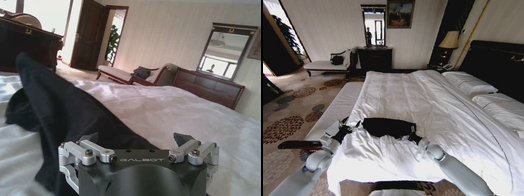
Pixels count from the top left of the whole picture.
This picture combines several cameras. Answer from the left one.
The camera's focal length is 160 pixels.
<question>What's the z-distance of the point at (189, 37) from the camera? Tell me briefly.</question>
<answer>Estimated at 345 cm.</answer>
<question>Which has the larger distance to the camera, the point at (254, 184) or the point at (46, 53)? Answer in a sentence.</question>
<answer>The point at (46, 53) is further.</answer>
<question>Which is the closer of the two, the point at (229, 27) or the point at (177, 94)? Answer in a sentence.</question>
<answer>The nearer one is the point at (177, 94).</answer>
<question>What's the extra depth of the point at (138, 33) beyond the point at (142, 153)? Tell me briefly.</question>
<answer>Estimated 406 cm.</answer>
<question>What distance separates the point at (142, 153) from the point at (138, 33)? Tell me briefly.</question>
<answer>Just about 445 cm.</answer>
